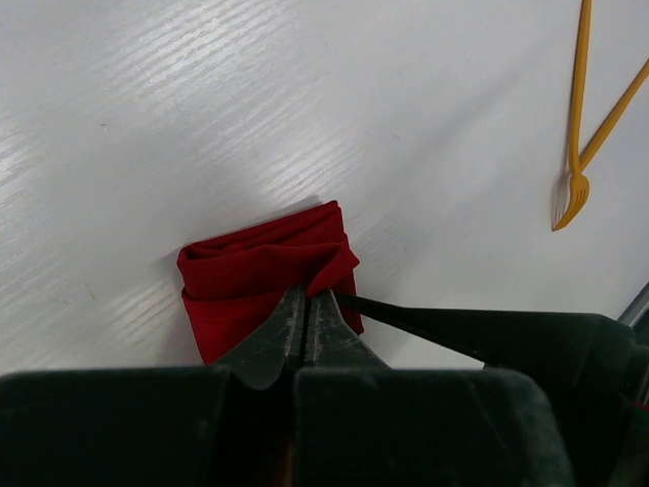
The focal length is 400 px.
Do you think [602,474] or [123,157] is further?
[123,157]

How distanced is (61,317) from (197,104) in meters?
0.098

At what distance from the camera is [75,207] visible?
5.79 inches

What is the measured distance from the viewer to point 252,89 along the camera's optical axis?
17.0 cm

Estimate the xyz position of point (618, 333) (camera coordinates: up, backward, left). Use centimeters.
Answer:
(-2.4, -10.3, -7.7)

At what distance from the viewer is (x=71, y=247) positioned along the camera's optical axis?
149 millimetres

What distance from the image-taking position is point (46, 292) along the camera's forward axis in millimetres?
149

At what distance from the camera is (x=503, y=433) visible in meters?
0.030

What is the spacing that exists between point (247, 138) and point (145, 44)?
0.051 metres

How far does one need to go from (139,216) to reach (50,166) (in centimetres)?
3.4

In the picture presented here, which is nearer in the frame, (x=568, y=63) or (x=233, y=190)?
(x=233, y=190)

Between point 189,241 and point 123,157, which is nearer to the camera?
point 123,157

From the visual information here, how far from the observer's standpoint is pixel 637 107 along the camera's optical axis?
350mm

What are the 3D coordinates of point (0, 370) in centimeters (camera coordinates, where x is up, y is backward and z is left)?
(-4.7, -14.7, 12.0)

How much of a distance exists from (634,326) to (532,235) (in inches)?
11.58

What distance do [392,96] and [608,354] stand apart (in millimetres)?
155

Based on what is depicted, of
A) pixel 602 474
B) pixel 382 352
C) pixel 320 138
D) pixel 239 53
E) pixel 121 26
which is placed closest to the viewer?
pixel 602 474

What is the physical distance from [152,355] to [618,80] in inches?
15.46

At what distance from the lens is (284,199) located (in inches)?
7.54

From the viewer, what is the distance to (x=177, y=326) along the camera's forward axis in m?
0.180

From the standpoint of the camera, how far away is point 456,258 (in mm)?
272

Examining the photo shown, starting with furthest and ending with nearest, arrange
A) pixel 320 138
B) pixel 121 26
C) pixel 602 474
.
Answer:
pixel 320 138 > pixel 121 26 > pixel 602 474

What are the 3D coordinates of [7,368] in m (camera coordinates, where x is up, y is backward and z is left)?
(-0.047, -0.148, 0.118)
